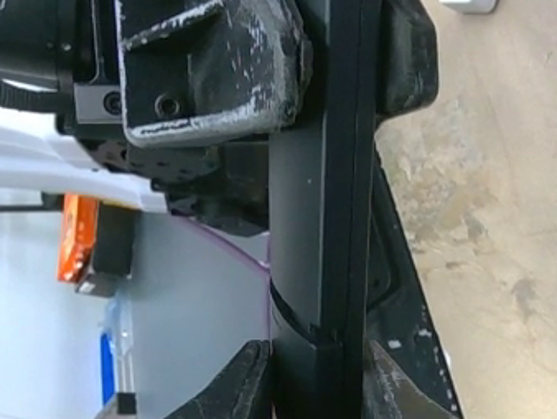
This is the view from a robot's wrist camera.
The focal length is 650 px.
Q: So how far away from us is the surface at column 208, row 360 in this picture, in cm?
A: about 65.3 cm
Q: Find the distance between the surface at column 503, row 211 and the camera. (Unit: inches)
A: about 14.7 in
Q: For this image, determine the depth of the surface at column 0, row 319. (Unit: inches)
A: about 97.1 in
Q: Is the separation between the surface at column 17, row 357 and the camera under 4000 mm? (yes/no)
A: yes
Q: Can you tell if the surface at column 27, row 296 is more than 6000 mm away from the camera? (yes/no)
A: no
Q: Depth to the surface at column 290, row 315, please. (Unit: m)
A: about 0.123 m
